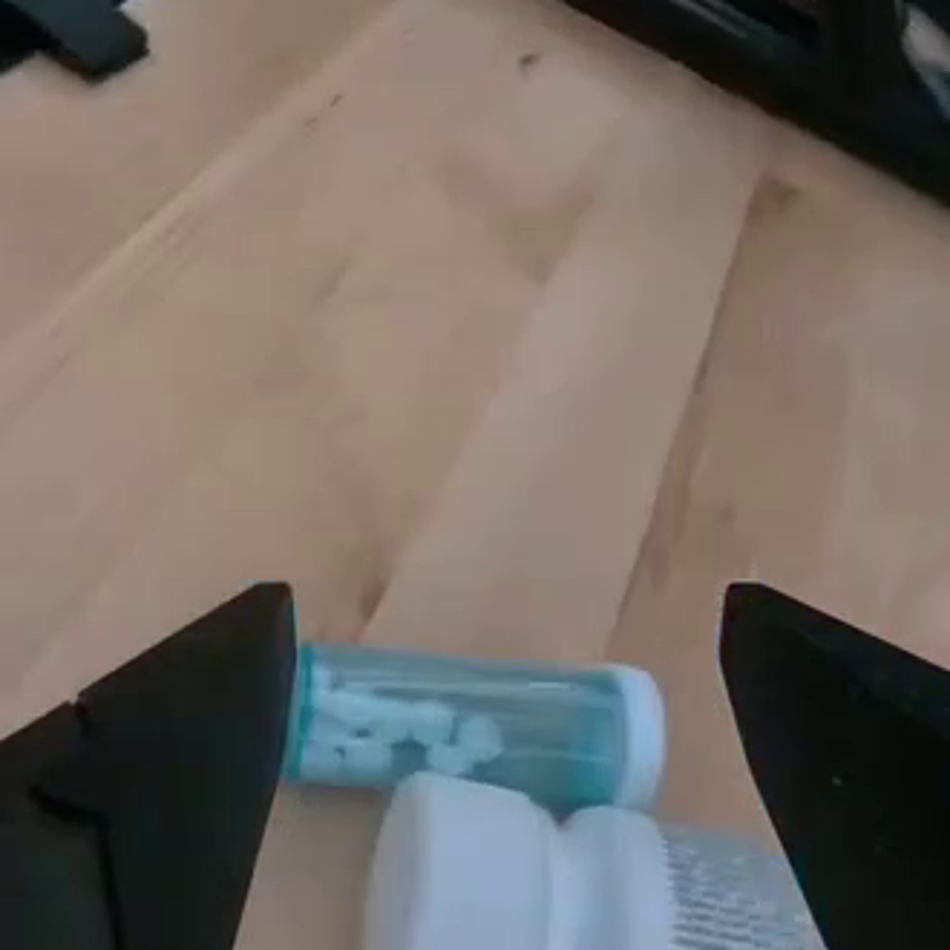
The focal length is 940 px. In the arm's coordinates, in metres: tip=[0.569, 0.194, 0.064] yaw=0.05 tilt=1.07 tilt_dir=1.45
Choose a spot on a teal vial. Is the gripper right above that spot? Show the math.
Teal vial: pixel (467, 726)
Spot straight below the gripper: (385, 792)
Gap right in the picture ≈ 0.014 m
Gap up in the picture ≈ 0.011 m
Picture right, in the arm's axes = (cos(yaw), sin(yaw)) = (cos(0.05), sin(0.05)) = (0.999, 0.050)
Picture up, in the arm's axes = (-sin(yaw), cos(yaw)) = (-0.050, 0.999)
Move = gap right × picture right + gap up × picture up = 0.014 × (0.999, 0.050) + 0.011 × (-0.050, 0.999) = (0.013, 0.012) m
New position = tip + move = (0.569, 0.194) + (0.013, 0.012) = (0.582, 0.206) m
Distance to move = √(0.013² + 0.012²) = 0.018 m
Lined up (within 0.02 m)? 0.018 < 0.02, so yes
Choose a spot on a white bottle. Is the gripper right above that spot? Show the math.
White bottle: pixel (551, 853)
Spot straight below the gripper: (385, 792)
Gap right in the picture ≈ 0.021 m
Gap up in the picture ≈ -0.013 m
Picture right, in the arm's axes = (cos(yaw), sin(yaw)) = (cos(0.05), sin(0.05)) = (0.999, 0.050)
Picture up, in the arm's axes = (-sin(yaw), cos(yaw)) = (-0.050, 0.999)
Move = gap right × picture right + gap up × picture up = 0.021 × (0.999, 0.050) + (-0.013) × (-0.050, 0.999) = (0.022, -0.012) m
New position = tip + move = (0.569, 0.194) + (0.022, -0.012) = (0.591, 0.182) m
Distance to move = √(0.022² + (-0.012)²) = 0.025 m
Lined up (within 0.02 m)? 0.025 ≥ 0.02, so no
